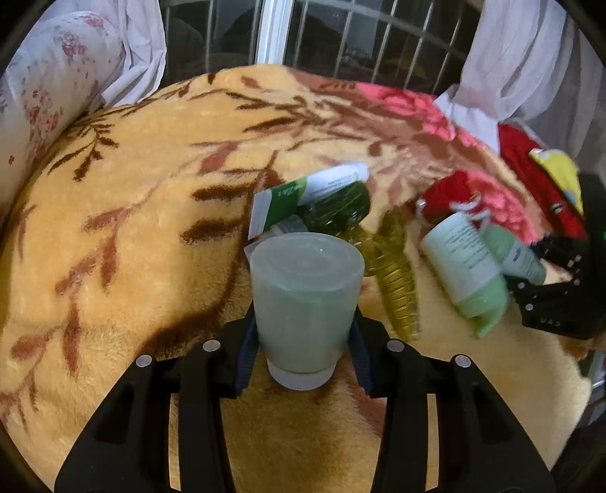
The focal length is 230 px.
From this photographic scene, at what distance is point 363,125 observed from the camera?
0.30 metres

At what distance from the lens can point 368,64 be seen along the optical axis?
1.526ft

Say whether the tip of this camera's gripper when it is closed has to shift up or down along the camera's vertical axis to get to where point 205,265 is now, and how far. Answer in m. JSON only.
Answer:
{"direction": "up", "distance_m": 0.024}

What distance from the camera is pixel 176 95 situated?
10.92 inches

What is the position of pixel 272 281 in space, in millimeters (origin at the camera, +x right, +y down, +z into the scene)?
(-10, 11, 71)

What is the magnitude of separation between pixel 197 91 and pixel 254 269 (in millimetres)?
367

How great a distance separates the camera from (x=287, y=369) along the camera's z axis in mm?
89

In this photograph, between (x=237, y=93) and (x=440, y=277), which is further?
(x=237, y=93)

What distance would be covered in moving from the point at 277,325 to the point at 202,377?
0.104ft

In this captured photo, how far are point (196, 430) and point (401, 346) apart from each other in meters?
0.07

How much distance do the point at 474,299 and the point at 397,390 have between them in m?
0.12

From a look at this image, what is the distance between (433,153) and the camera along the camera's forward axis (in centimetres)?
29.9

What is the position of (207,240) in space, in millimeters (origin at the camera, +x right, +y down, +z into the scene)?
(-60, -4, 137)

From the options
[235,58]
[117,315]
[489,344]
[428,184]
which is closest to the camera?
[117,315]

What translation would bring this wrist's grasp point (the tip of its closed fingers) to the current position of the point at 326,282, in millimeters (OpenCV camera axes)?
(7, -24, -59)

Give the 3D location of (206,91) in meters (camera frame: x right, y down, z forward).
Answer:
(-0.155, -0.246, 0.286)

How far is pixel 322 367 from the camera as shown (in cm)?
8.8

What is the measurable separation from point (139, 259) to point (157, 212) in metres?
0.04

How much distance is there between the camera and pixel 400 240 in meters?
0.15

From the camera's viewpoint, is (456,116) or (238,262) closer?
(238,262)

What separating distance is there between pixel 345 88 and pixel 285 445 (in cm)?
51.8

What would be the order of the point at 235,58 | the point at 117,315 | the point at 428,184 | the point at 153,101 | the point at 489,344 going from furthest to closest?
the point at 235,58
the point at 153,101
the point at 428,184
the point at 489,344
the point at 117,315

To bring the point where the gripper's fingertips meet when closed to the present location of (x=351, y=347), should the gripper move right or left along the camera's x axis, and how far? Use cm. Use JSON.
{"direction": "right", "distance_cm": 2.1}

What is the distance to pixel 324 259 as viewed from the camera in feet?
0.27

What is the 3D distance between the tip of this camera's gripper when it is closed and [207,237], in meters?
0.07

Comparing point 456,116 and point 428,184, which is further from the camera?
point 456,116

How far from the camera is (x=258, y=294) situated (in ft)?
0.26
